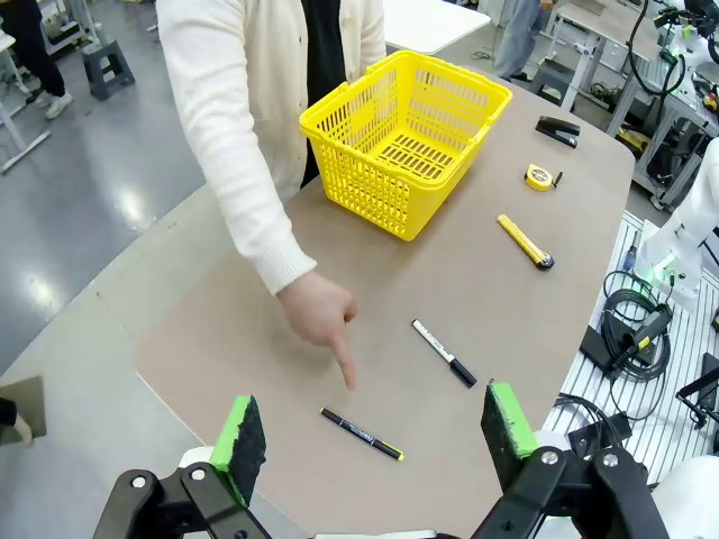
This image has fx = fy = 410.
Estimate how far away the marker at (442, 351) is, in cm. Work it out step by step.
True size: about 13.8 cm
Edge pixels: (413, 320), (473, 384)
Size in the image = sqrt((473 - 413)^2 + (384 - 320)^2) = 88 px
Distance = focal length * true size / size in the image = 410 * 13.8 / 88 = 64.3 cm
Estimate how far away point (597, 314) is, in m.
0.82
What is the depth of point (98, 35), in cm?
230.1
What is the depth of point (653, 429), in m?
0.67
